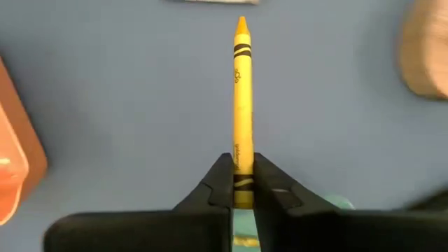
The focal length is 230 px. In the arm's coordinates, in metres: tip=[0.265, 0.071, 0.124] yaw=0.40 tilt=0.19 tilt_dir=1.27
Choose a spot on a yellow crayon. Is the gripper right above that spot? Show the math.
Yellow crayon: at (242, 105)
Spot straight below the gripper: (218, 116)
Gap right in the picture ≈ -0.003 m
Gap up in the picture ≈ 0.028 m
Picture right, in the arm's axes = (cos(yaw), sin(yaw)) = (cos(0.40), sin(0.40)) = (0.921, 0.389)
Picture up, in the arm's axes = (-sin(yaw), cos(yaw)) = (-0.389, 0.921)
Move = gap right × picture right + gap up × picture up = -0.003 × (0.921, 0.389) + 0.028 × (-0.389, 0.921) = (-0.014, 0.025) m
Target = tip + move = (0.265, 0.071) + (-0.014, 0.025) = (0.251, 0.096) m
Distance to move = √((-0.014)² + 0.025²) = 0.029 m
Lined up (within 0.02 m)? 0.029 ≥ 0.02, so no
